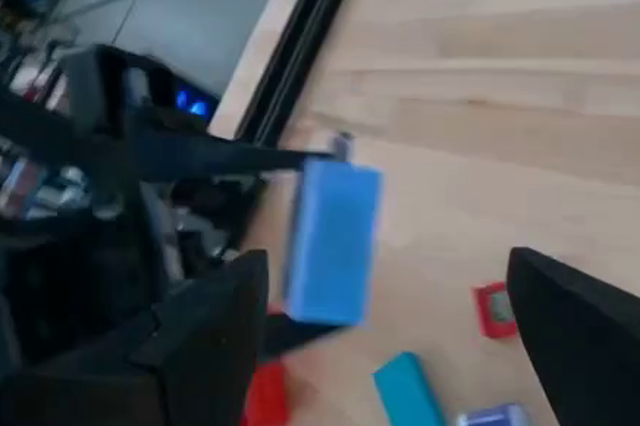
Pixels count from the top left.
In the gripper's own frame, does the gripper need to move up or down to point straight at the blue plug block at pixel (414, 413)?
Down.
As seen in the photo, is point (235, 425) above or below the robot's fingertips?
Below.
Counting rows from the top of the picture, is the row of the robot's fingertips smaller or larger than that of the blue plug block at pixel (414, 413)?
Smaller.
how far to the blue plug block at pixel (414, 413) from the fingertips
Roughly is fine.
0.27m.
